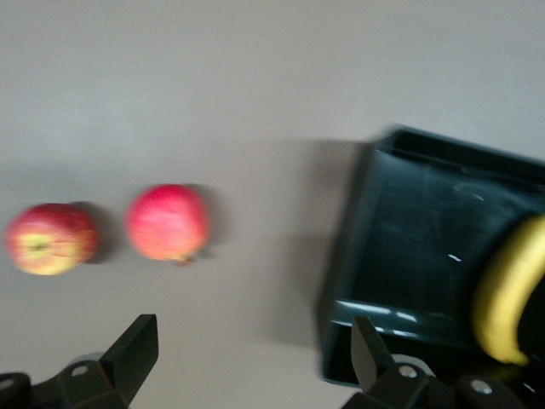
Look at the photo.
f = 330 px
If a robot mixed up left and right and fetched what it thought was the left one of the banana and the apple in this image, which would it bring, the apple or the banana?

The banana

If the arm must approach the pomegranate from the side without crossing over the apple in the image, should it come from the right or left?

Right

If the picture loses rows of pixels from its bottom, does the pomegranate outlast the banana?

Yes

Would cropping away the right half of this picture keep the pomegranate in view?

Yes

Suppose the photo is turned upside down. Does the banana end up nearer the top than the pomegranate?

Yes

